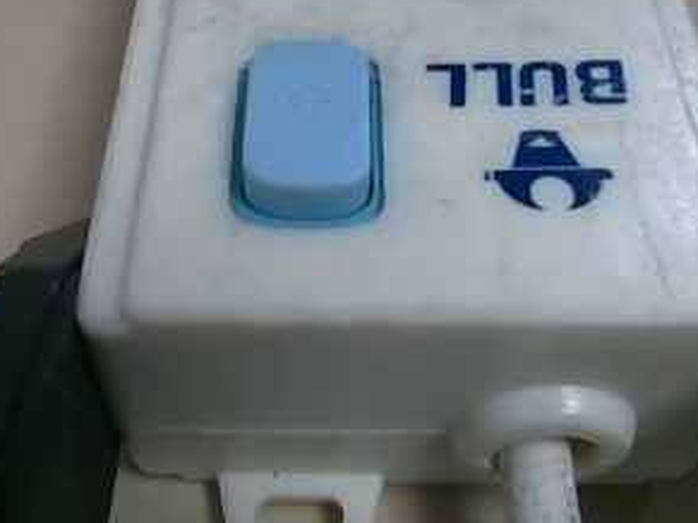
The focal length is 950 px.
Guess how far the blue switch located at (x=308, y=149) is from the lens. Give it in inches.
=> About 3.1 in.
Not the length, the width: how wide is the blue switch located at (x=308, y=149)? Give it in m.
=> Just about 0.012 m.
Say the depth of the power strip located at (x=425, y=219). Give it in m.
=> Looks like 0.078 m.
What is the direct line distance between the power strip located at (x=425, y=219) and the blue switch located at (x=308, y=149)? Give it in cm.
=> They're about 1.1 cm apart.
